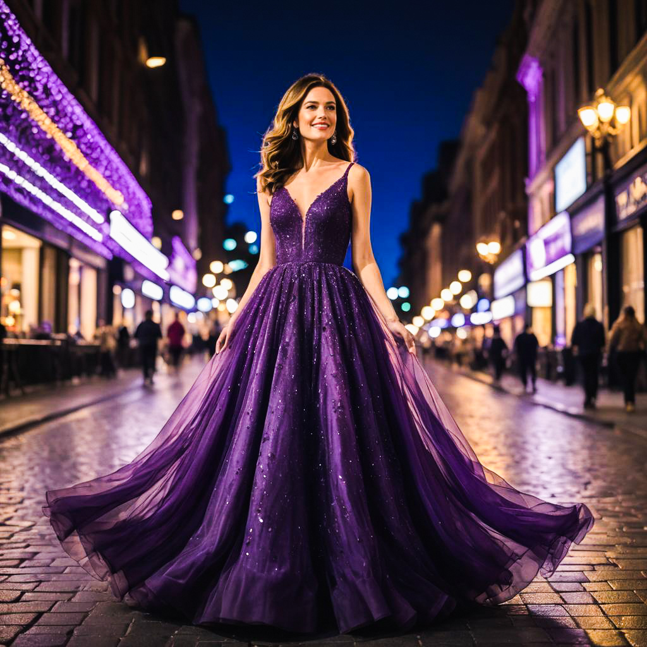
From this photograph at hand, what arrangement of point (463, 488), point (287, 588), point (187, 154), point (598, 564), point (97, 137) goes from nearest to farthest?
1. point (287, 588)
2. point (463, 488)
3. point (598, 564)
4. point (97, 137)
5. point (187, 154)

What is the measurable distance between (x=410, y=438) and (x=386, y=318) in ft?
1.94

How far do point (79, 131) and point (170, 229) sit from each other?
31730 millimetres

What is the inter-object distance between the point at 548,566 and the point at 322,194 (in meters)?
1.95

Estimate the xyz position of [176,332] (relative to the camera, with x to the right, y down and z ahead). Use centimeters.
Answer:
(-492, 31, 3103)

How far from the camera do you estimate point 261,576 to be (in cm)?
342

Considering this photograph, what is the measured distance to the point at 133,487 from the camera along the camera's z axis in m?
4.17

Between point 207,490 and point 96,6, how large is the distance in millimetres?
31933

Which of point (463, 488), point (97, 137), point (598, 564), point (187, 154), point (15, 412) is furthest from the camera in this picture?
point (187, 154)

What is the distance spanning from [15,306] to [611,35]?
17263mm

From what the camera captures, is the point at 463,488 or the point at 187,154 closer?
the point at 463,488

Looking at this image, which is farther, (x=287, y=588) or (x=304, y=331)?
(x=304, y=331)

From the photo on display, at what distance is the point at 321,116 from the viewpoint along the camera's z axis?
14.5 feet

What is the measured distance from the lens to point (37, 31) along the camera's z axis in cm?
2398

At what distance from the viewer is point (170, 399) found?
18.3m

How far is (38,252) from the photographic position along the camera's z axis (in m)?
25.3

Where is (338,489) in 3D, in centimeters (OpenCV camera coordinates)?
(6, 66, 366)

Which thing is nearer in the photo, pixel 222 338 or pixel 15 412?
pixel 222 338

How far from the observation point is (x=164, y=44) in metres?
55.9

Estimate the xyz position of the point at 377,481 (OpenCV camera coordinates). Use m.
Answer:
(0.22, 0.65, 3.79)

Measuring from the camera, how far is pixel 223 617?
3.41m

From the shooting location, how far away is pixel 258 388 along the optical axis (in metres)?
3.92

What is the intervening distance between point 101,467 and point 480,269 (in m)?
56.5
